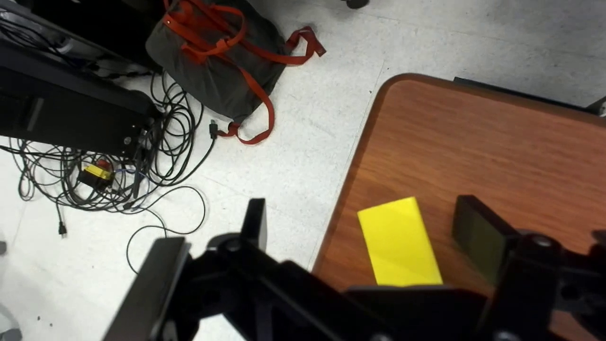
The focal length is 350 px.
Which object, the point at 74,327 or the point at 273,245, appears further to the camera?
the point at 74,327

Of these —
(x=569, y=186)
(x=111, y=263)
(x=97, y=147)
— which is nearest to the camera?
(x=569, y=186)

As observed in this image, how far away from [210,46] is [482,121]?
83.7 centimetres

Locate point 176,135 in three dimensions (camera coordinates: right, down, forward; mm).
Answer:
(-451, -128, 1241)

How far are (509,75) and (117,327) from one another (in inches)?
39.24

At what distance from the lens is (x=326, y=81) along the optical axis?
40.59 inches

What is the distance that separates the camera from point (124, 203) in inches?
51.06

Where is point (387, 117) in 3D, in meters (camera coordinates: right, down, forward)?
(0.046, -0.029, 0.188)

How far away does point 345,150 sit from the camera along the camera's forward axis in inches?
39.33

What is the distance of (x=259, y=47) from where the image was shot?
3.230ft

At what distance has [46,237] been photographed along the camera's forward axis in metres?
1.433

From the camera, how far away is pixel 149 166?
4.171ft

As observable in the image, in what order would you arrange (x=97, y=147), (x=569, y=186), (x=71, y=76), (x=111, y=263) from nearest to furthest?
(x=569, y=186) < (x=71, y=76) < (x=97, y=147) < (x=111, y=263)

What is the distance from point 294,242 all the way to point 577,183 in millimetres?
934

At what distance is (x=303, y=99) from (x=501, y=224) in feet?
3.141

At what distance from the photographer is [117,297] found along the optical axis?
1.294m

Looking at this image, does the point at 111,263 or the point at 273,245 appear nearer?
the point at 273,245

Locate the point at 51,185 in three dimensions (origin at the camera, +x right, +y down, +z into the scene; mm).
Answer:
(-1031, 59, 1429)

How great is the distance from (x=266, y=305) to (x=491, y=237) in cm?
9.1

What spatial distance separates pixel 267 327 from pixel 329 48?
1.025 m

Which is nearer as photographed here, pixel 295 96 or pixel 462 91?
pixel 462 91

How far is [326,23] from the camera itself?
1041mm

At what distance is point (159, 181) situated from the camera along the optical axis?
1.249m
